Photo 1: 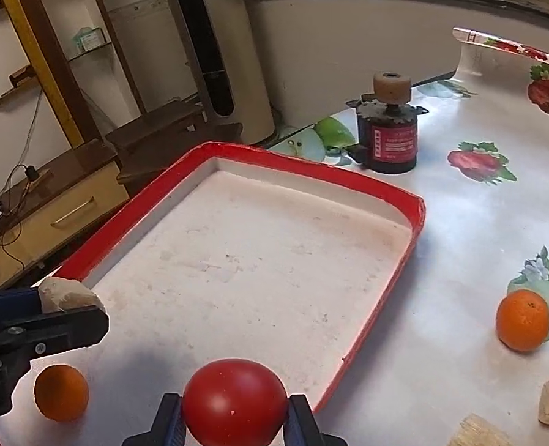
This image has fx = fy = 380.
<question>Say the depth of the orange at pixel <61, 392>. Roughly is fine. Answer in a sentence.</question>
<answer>The z-distance from the camera to the orange at pixel <61, 392> is 17 centimeters.</answer>
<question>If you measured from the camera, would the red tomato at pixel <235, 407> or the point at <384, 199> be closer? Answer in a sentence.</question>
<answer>Of the two, the red tomato at pixel <235, 407> and the point at <384, 199>, the one nearest the camera is the red tomato at pixel <235, 407>.</answer>
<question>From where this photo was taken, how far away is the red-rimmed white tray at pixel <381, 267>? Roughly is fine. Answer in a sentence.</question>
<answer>From the look of it, the red-rimmed white tray at pixel <381, 267> is 25 centimeters from the camera.</answer>
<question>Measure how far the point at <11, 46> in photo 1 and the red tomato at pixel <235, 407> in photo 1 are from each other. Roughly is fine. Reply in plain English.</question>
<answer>Straight-line distance, the point at <11, 46> in photo 1 to the red tomato at pixel <235, 407> in photo 1: 208 centimeters.</answer>
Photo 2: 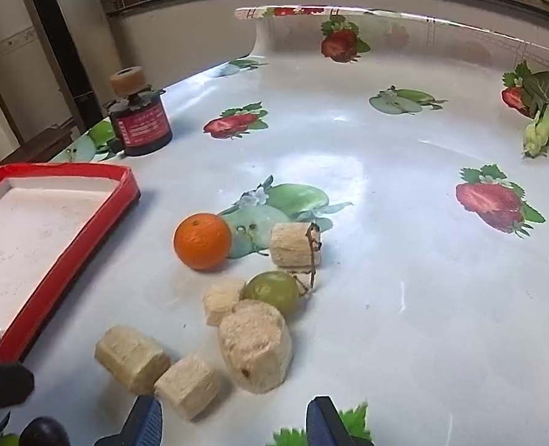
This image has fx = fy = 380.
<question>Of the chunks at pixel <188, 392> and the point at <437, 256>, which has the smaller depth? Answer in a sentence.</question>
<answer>Of the chunks at pixel <188, 392> and the point at <437, 256>, the shallower in depth is the chunks at pixel <188, 392>.</answer>
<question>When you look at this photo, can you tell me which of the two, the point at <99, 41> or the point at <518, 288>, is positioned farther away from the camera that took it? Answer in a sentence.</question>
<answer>Given the point at <99, 41> and the point at <518, 288>, the farther one from the lens is the point at <99, 41>.</answer>
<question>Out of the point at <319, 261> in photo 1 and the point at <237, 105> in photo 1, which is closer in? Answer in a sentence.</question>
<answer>Comparing the point at <319, 261> in photo 1 and the point at <237, 105> in photo 1, the smaller distance from the camera belongs to the point at <319, 261> in photo 1.</answer>
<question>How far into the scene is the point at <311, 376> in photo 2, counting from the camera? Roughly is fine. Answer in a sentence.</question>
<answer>In camera coordinates, the point at <311, 376> in photo 2 has a depth of 17 centimeters.</answer>
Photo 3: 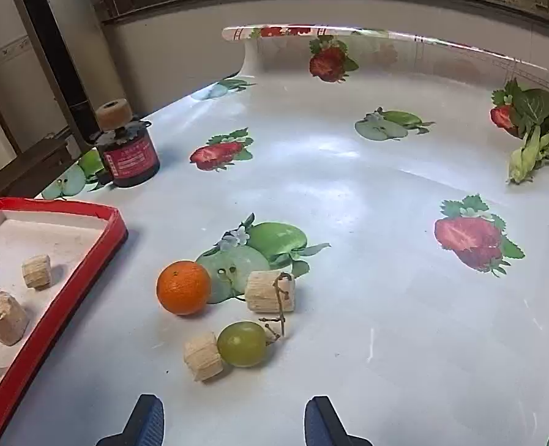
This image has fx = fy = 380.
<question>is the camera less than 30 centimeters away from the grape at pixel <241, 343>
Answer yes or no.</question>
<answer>yes</answer>
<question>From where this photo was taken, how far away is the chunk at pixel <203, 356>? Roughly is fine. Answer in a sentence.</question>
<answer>The picture puts the chunk at pixel <203, 356> at a depth of 19 centimeters.</answer>
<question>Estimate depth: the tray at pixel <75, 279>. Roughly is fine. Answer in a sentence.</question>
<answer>The picture puts the tray at pixel <75, 279> at a depth of 24 centimeters.</answer>
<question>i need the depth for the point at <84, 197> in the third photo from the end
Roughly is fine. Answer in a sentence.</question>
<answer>Relative to the camera, the point at <84, 197> in the third photo from the end sits at a depth of 160 centimeters.</answer>
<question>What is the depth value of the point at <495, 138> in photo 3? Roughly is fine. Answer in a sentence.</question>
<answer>The point at <495, 138> in photo 3 is at a depth of 39 centimeters.</answer>
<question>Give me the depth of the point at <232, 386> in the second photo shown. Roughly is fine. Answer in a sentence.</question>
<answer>The camera's distance to the point at <232, 386> in the second photo shown comes out to 17 centimeters.</answer>
